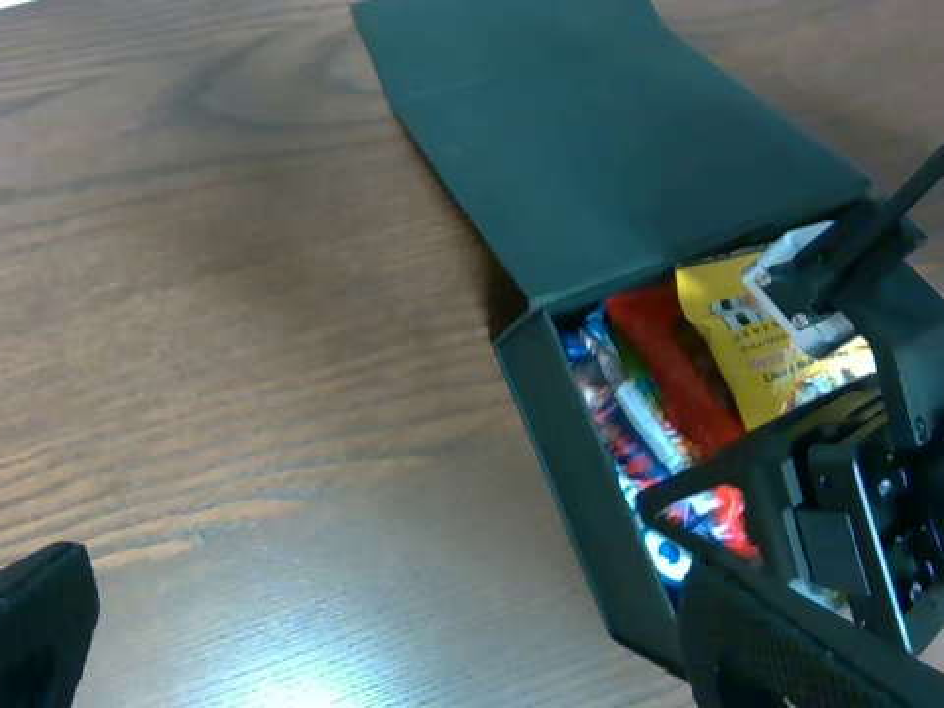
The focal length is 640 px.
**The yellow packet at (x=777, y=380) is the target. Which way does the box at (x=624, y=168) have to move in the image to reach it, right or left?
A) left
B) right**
B

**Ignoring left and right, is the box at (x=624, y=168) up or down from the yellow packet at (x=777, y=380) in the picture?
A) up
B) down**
A

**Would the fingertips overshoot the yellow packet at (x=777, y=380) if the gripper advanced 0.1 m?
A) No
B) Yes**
A

